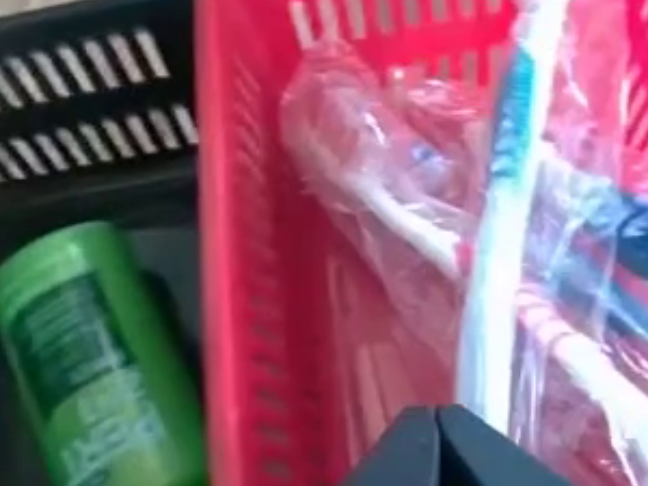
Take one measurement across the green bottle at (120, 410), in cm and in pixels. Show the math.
Real size ≈ 3.7 cm
Edges: (40, 441), (191, 384)
Apparent size = √((191 - 40)² + (441 - 384)²) = 161 px
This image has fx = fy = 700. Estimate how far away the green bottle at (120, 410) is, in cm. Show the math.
Depth = focal length × real size / apparent size = 700 × 3.7 / 161 = 16.1 cm
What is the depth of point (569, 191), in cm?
13.8
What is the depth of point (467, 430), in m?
0.092
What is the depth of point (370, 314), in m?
0.184
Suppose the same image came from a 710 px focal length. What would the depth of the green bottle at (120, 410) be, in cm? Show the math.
Depth = focal length × real size / apparent size = 710 × 3.7 / 161 = 16.3 cm
